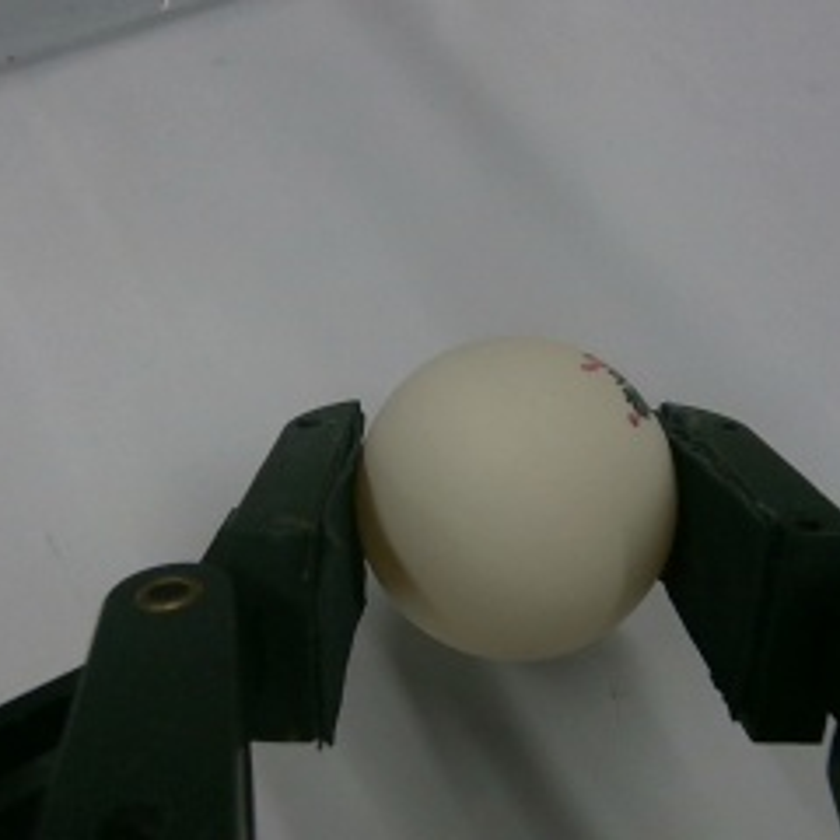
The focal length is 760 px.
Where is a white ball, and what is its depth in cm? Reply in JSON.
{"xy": [516, 467], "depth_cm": 7.0}
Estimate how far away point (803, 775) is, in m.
0.113
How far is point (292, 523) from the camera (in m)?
0.064
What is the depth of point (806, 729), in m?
0.067
